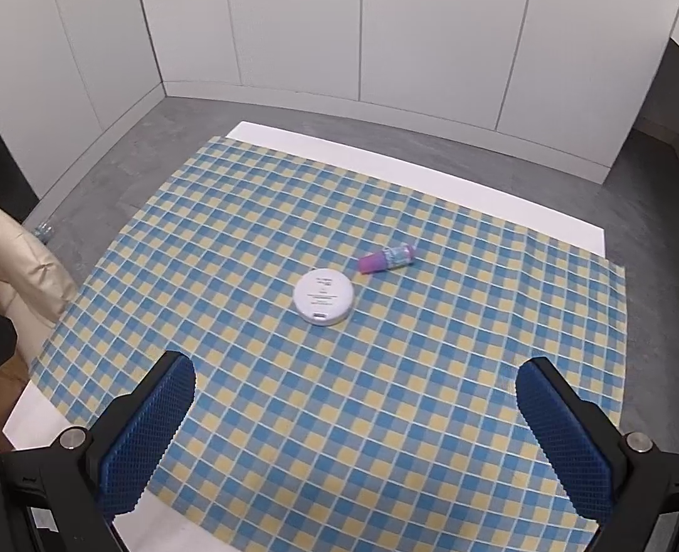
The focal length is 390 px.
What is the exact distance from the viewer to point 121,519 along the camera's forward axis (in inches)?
9.98

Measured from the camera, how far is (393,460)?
29.2cm

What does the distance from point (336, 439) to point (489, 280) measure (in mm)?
223

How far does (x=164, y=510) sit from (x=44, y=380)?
19.8 centimetres

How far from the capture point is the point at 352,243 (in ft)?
1.36

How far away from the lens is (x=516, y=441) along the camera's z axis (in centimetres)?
29.2

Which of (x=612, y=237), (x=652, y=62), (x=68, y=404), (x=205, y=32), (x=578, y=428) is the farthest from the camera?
(x=205, y=32)

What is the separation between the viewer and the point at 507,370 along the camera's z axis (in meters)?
0.33

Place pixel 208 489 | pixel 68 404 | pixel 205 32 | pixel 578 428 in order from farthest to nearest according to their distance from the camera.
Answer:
1. pixel 205 32
2. pixel 68 404
3. pixel 208 489
4. pixel 578 428

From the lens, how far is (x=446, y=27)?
2.971 feet

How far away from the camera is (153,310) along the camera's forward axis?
37.1 centimetres

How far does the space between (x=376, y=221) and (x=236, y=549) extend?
363 millimetres

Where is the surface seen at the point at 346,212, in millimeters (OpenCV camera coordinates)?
(8, -73, 440)

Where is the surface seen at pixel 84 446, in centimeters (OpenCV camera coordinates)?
(-5.5, 3.8, 6.4)

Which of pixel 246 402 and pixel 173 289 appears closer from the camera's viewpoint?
pixel 246 402

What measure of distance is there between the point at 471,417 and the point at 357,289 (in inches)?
6.52

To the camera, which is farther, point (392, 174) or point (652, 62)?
point (652, 62)

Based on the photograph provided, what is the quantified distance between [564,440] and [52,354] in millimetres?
456

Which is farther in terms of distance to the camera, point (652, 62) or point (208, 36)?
point (208, 36)

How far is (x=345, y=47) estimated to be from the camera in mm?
1075

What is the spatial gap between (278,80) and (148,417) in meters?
1.40

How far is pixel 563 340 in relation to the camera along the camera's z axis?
0.34 meters

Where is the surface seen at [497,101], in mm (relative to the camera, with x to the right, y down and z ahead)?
(495, -541, 1047)
